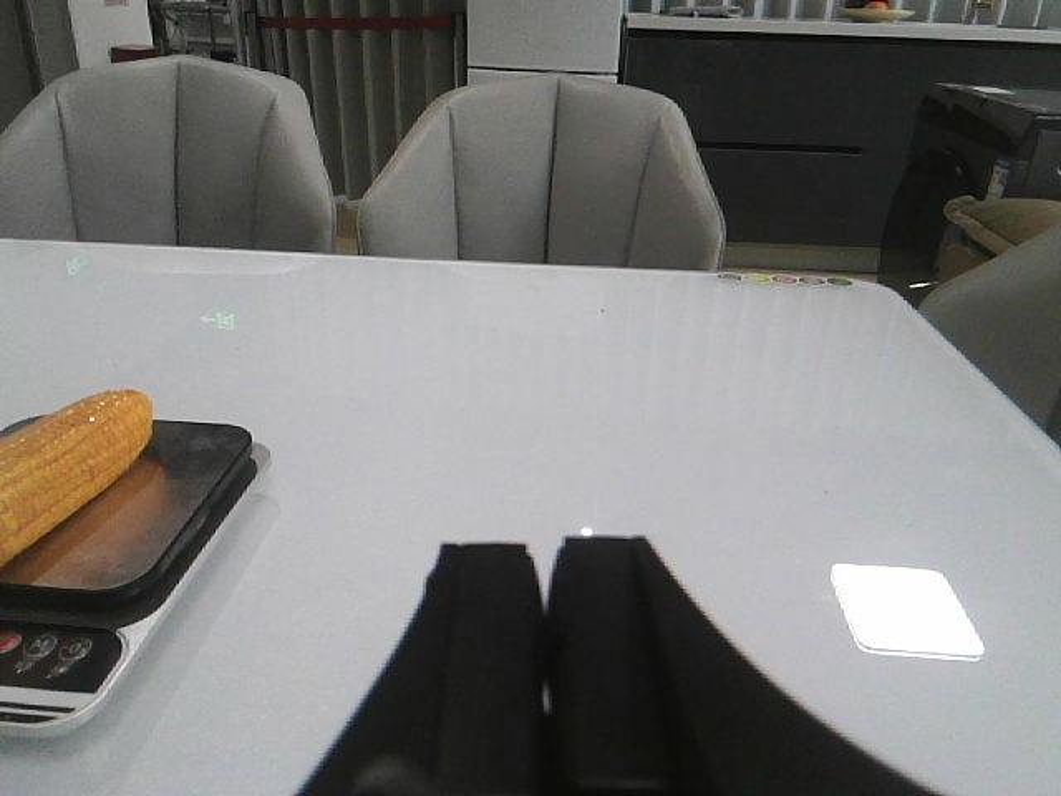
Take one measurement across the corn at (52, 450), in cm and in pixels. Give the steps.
Actual size ≈ 4.3 cm
Edge pixels: (32, 423), (89, 501)
Apparent size = √((89 - 32)² + (501 - 423)²) = 97 px
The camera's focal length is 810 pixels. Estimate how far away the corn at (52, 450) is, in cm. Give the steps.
Distance from the camera = focal length × actual size / apparent size = 810 × 4.3 / 97 = 35.9 cm
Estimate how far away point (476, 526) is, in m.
0.45
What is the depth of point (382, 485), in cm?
48.0
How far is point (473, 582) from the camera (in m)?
0.10
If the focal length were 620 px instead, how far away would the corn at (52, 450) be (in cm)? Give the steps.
Distance from the camera = focal length × actual size / apparent size = 620 × 4.3 / 97 = 27.5 cm
